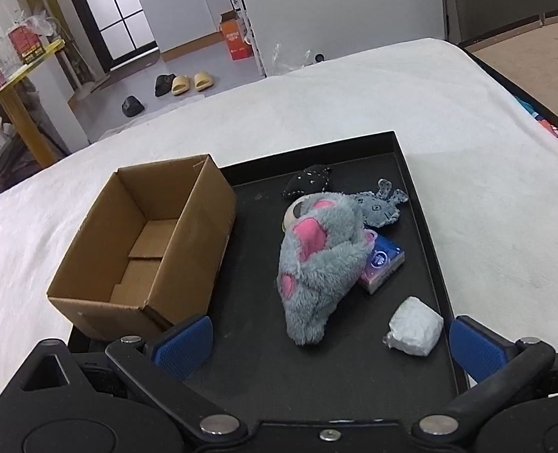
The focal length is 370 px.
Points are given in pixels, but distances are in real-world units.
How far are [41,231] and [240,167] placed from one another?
0.453 m

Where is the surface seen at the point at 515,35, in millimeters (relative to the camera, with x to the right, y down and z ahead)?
(474, -403, 585)

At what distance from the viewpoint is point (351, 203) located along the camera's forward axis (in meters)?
0.324

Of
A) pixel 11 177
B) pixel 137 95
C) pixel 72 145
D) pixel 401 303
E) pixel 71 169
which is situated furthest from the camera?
pixel 137 95

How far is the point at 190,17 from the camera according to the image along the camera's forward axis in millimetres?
2309

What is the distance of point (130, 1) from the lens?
8.186 feet

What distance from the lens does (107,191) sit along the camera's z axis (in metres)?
0.423

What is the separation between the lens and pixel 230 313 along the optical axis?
0.363 meters

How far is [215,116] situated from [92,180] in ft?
0.906

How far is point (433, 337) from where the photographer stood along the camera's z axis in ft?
0.869

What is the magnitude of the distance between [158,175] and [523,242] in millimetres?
403

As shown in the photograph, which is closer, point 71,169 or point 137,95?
point 71,169

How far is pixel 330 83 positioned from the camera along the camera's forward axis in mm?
635

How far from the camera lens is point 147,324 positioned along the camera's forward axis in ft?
0.946

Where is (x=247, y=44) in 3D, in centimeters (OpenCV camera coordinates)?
(-21.0, -104.5, 197.9)

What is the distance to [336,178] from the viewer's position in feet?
1.448

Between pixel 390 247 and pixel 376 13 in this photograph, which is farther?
pixel 376 13

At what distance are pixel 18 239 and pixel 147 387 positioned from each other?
76.8 centimetres

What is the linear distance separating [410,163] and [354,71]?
0.987 feet

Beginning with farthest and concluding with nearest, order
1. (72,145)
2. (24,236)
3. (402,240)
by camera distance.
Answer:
(72,145) > (24,236) > (402,240)

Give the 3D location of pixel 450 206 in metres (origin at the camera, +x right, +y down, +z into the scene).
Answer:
(0.182, -0.022, 0.367)

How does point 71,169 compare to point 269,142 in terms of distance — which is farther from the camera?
point 71,169

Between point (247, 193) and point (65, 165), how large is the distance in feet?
1.871
